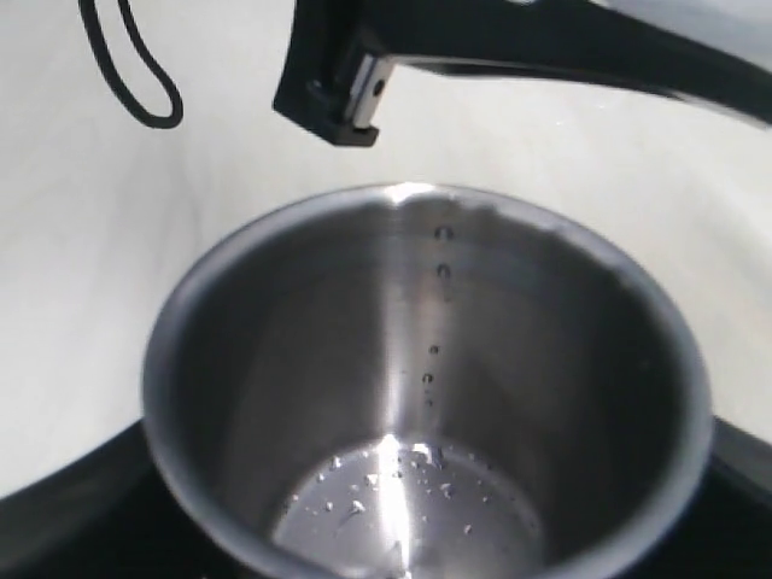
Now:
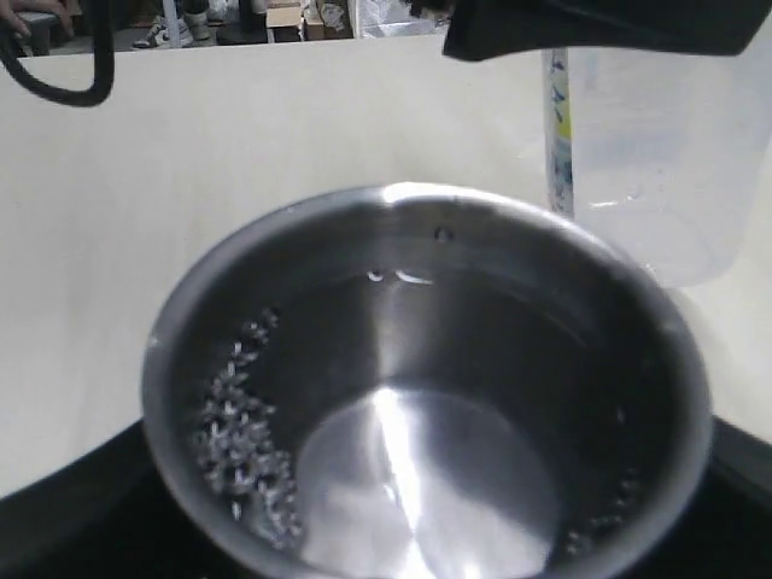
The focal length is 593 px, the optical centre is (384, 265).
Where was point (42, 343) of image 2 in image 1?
[126, 266]
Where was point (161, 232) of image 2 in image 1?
[238, 166]
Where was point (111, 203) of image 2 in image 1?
[189, 135]
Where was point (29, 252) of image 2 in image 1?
[112, 178]
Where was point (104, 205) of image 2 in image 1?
[182, 137]
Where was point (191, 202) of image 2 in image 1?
[267, 138]
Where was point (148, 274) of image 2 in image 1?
[227, 207]
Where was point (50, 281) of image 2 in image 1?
[132, 208]
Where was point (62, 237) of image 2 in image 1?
[142, 165]
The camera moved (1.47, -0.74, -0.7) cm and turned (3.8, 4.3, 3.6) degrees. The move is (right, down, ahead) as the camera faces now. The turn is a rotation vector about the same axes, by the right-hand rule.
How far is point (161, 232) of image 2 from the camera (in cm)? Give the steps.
Match in image 1: (238, 166)
Lens distortion: small
Without the rotation = (238, 166) rotated by (-3.8, -4.3, -3.6) degrees = (186, 215)
Disparity in x = 186 - 161 = 25 px
Pixels from centre = 186 - 384 = -198 px
Depth = (focal length * move right - pixels from centre * move ahead) / disparity = (593 * 1.47 - (-198) * (-0.7)) / 25 = (871.71 - 138.6) / 25 = 733.11 / 25 = 29.3 cm
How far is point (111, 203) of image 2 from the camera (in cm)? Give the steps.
Match in image 1: (189, 135)
Lens distortion: small
Without the rotation = (189, 135) rotated by (-3.8, -4.3, -3.6) degrees = (134, 187)
Disparity in x = 134 - 111 = 23 px
Pixels from centre = 134 - 384 = -250 px
Depth = (focal length * move right - pixels from centre * move ahead) / disparity = (593 * 1.47 - (-250) * (-0.7)) / 23 = (871.71 - 175) / 23 = 696.71 / 23 = 30.3 cm
